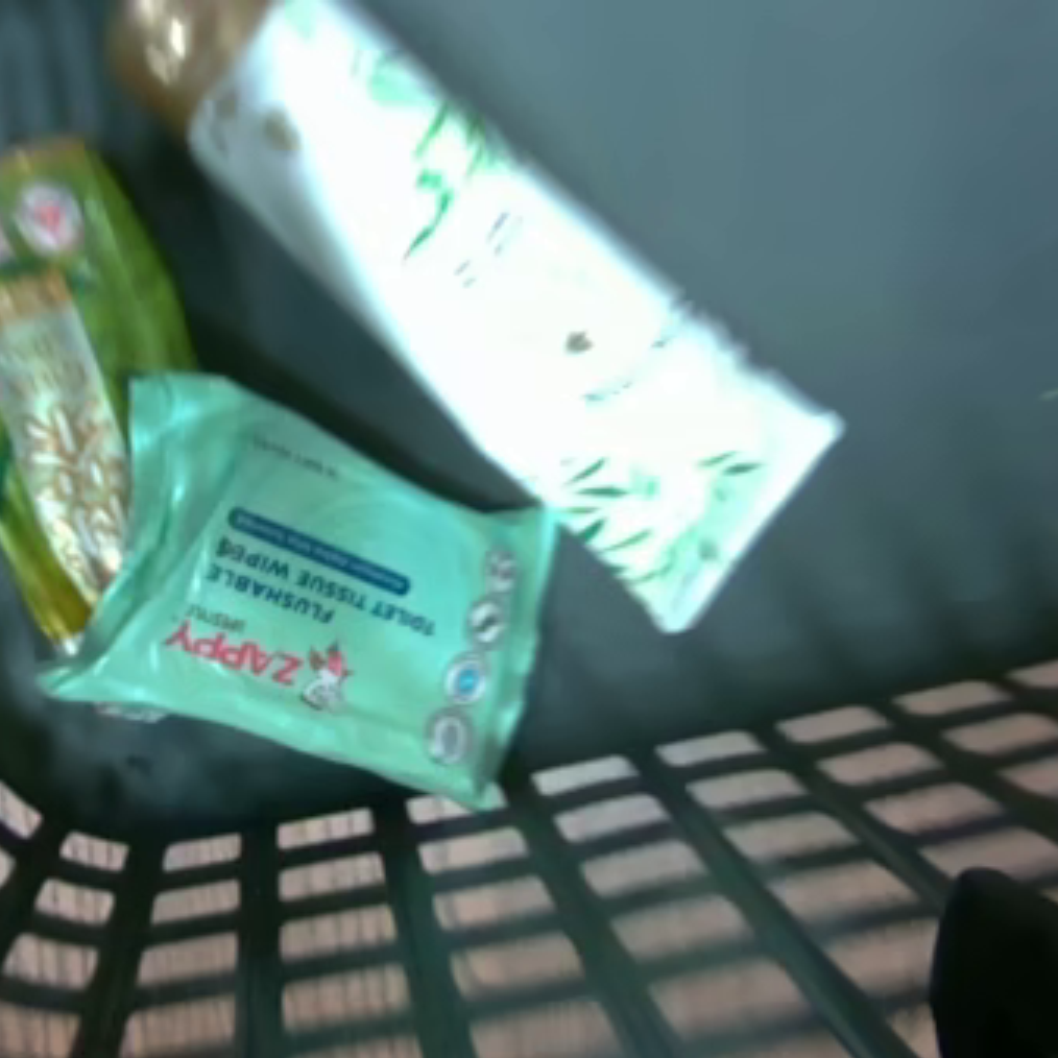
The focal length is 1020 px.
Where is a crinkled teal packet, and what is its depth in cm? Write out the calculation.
Location: (317, 608)
Edges: (130, 534), (532, 654)
Size in pixels = sqrt((532 - 130)^2 + (654 - 534)^2) = 420 px
Physical size ≈ 11.1 cm
Depth = focal length * physical size / size in pixels = 1020 * 11.1 / 420 = 27.0 cm
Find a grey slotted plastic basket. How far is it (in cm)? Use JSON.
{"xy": [624, 953], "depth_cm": 21.1}
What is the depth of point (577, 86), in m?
0.27
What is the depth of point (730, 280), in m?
0.29
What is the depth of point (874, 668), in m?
0.30
